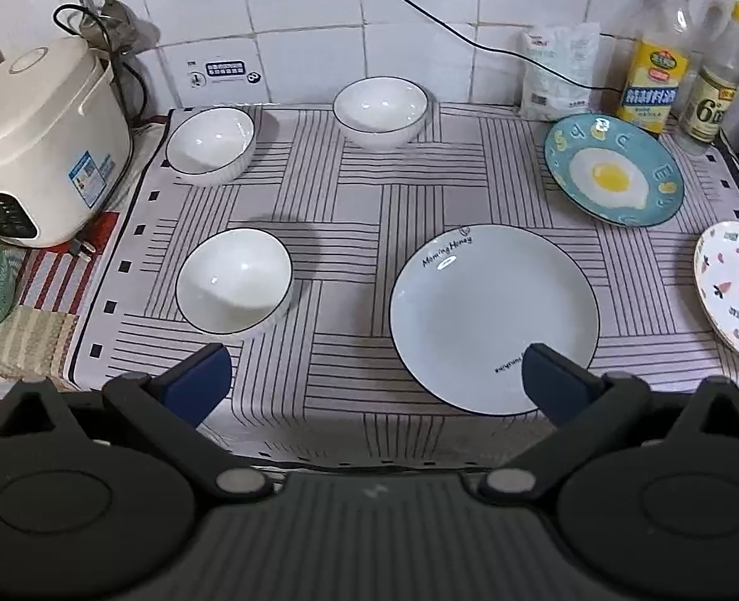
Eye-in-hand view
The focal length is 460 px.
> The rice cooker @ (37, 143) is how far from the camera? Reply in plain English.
Roughly 15.4 inches.
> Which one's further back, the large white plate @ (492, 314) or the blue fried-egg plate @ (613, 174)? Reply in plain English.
the blue fried-egg plate
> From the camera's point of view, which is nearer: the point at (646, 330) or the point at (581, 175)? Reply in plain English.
That's the point at (646, 330).
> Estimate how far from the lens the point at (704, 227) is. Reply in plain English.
It's roughly 18.6 inches from the lens.
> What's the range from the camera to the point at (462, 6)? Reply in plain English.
Close to 18.8 inches.
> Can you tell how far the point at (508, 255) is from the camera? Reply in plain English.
Roughly 17.9 inches from the viewpoint.
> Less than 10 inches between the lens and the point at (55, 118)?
nope
